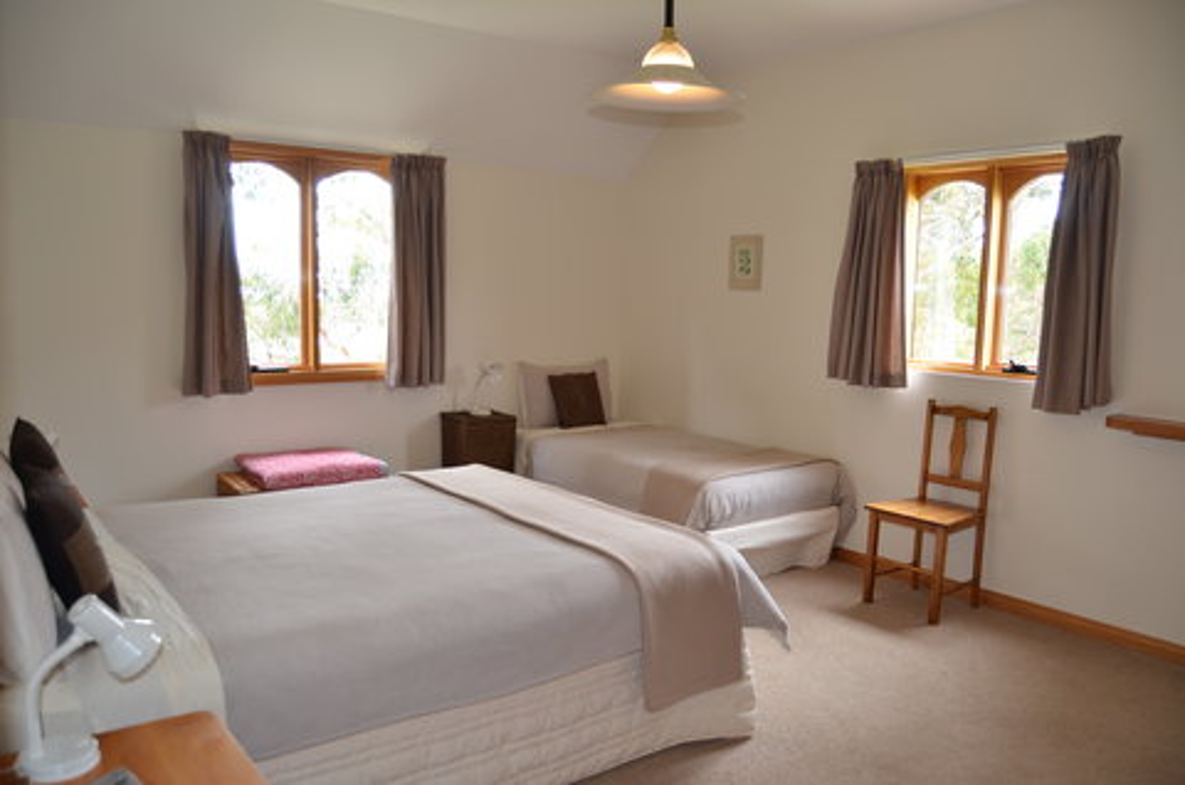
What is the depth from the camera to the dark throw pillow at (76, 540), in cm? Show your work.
Edge pixels: (19, 470), (119, 611)
True size across the line of sight ≈ 39.4 cm
Size in the image = sqrt((119 - 19)^2 + (611 - 470)^2) = 173 px
Focal length ≈ 890 px
Distance from the camera = focal length * true size / size in the image = 890 * 39.4 / 173 = 202.7 cm
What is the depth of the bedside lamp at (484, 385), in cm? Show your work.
Edge pixels: (492, 362), (478, 415)
True size across the line of sight ≈ 33.0 cm
Size in the image = sqrt((492 - 478)^2 + (415 - 362)^2) = 55 px
Distance from the camera = focal length * true size / size in the image = 890 * 33.0 / 55 = 534.0 cm
